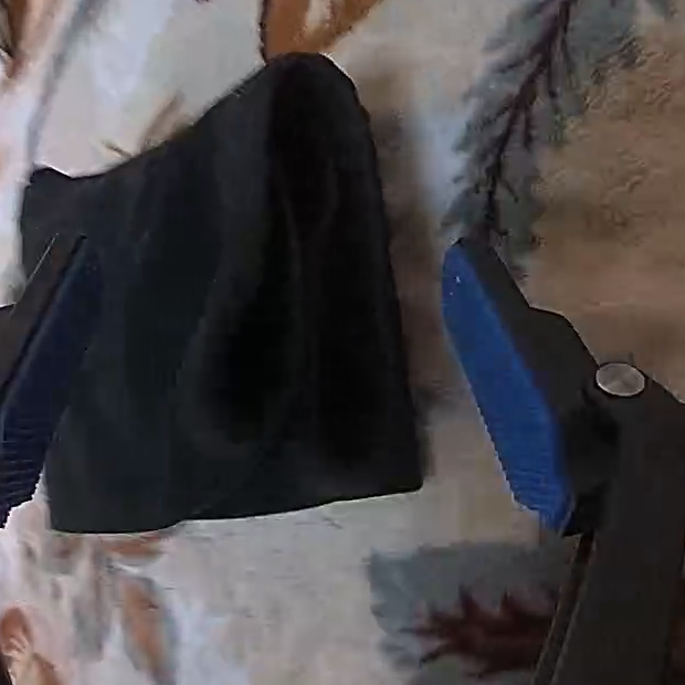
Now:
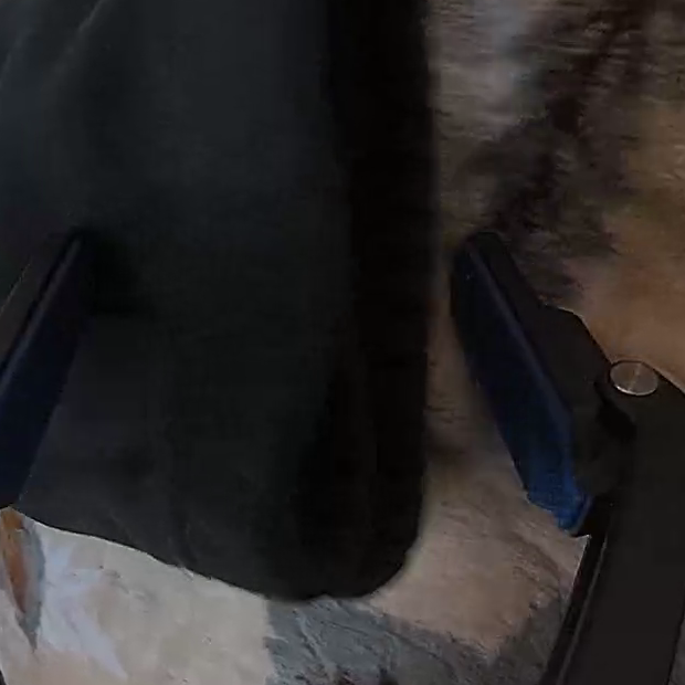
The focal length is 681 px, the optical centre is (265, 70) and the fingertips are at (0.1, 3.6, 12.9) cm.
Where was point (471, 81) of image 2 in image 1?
[438, 168]
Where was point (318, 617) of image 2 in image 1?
[407, 567]
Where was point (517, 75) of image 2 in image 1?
[465, 157]
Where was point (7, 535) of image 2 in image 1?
[139, 617]
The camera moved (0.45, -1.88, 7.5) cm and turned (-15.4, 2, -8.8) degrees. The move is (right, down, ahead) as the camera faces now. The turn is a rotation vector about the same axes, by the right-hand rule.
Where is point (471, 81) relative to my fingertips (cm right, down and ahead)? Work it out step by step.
Same point in image 1: (438, 168)
Lens distortion: too large to triangulate
Depth by eye ≈ 12.4 cm
Right of the camera = (x − centre x) × depth ÷ focal length = (471 − 265) × 12.4 ÷ 681 = 3.8 cm
Down from the camera = (y − centre y) × depth ÷ focal length = (81 − 70) × 12.4 ÷ 681 = 0.2 cm
Offset = (right, down, depth) − fingertips = (3.8, 0.2, 12.4) − (0.1, 3.6, 12.9) = (3.7, -3.4, -0.5) cm
Is that point where the fingertips would close? no
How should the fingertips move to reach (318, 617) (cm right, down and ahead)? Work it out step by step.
Same point in image 1: (407, 567)
Lens distortion: noticeable, but triangulation still works here
With the camera's turn undone = (407, 567) rotated by (15.4, -2, 8.8) degrees = (311, 338)
Parallax in y = 338 − 617 = -279 px
Pixels from centre = 338 − 70 = 268 px
Depth = (focal length × move down − pixels from centre × move ahead) ÷ parallax = (681 × (-1.88) − 268 × 7.5) ÷ (-279) = (-1280.28 − 2010) ÷ (-279) = -3290.28 ÷ (-279) = 11.8 cm
Right of the camera ≈ 1.2 cm
Down from the camera ≈ 12.5 cm
Offset = (right, down, depth) − fingertips = (1.2, 12.5, 11.8) − (0.1, 3.6, 12.9) = (1.1, 8.9, -1.1) cm
Is that point where the fingertips would close? no
